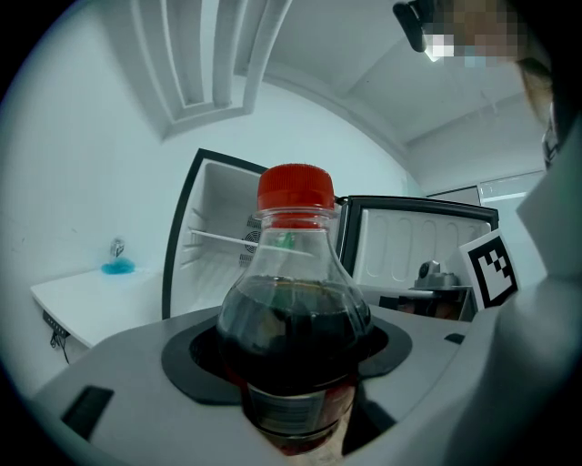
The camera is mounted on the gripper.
depth reading for the spot at x=185, y=287	28 centimetres
d(the spot at x=207, y=315, the spot at x=270, y=334)	6 centimetres
Distance (the bottle near x=293, y=310, the spot at x=272, y=111)	128 centimetres
front-most of the bottle near x=293, y=310, the spot at x=317, y=117	the bottle near x=293, y=310
the spot at x=270, y=334 distance from lens	7 centimetres
Euclidean distance the spot at x=248, y=143 to the spot at x=185, y=287	88 centimetres
range delta the spot at x=248, y=143 minus the spot at x=207, y=315	68 centimetres
the spot at x=187, y=146 distance from viewpoint	63 centimetres
